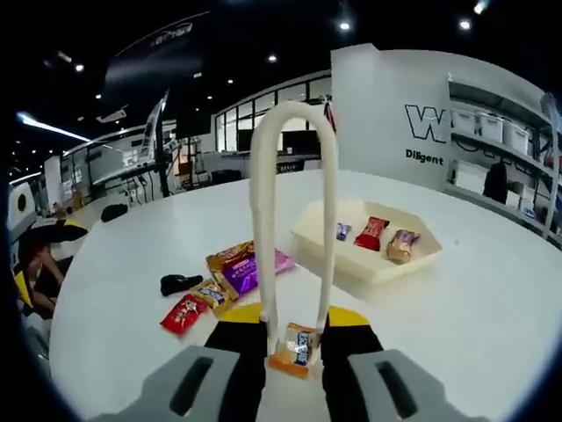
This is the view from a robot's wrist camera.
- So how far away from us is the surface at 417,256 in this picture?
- Somewhere near 19.4 cm.
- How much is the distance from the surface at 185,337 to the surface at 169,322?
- approx 2.1 cm
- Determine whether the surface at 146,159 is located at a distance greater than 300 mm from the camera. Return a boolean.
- True
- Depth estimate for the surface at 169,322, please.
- It's roughly 11.5 cm from the lens.
